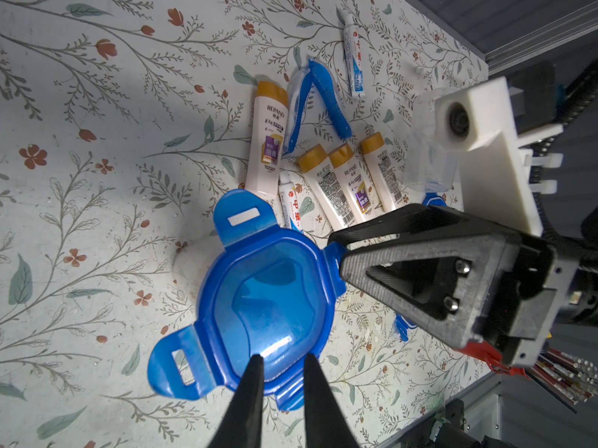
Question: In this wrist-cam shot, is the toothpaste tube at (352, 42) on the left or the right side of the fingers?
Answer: right

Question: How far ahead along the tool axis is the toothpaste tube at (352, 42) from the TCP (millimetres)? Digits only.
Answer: 359

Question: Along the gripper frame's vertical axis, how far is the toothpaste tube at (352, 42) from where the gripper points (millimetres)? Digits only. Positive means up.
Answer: 142

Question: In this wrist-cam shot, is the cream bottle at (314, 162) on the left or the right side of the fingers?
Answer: right

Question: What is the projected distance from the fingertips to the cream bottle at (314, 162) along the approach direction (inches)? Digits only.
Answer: 9.6

